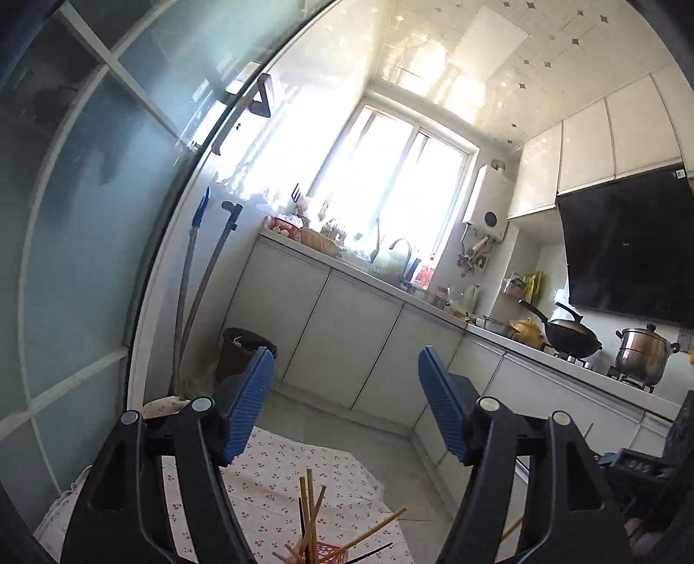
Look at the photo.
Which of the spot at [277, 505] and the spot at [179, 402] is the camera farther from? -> the spot at [179, 402]
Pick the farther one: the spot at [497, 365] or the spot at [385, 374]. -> the spot at [385, 374]
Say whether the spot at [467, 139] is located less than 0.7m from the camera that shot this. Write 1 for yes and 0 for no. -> 0
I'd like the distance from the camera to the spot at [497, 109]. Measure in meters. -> 1.44m
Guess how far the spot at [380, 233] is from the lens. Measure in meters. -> 1.95m
